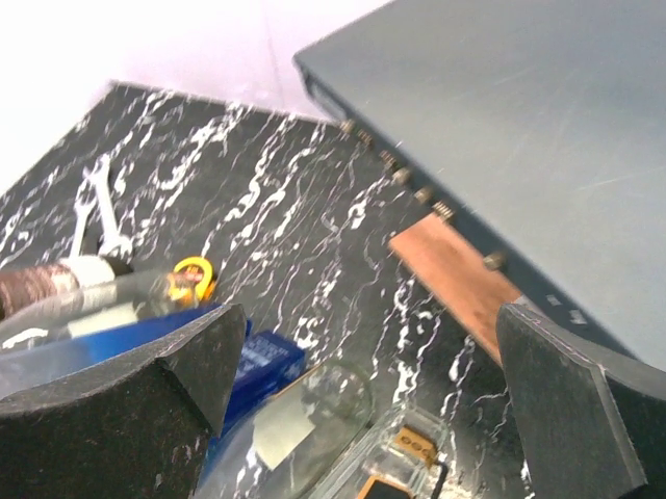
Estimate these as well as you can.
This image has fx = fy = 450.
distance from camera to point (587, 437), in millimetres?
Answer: Roughly 81 mm
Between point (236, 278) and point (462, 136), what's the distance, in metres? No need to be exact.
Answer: Roughly 0.41 m
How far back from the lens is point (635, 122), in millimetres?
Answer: Roughly 275 mm
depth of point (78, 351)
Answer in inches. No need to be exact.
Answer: Roughly 15 in
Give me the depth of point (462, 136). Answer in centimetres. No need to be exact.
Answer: Roughly 30 cm
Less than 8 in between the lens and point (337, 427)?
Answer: No
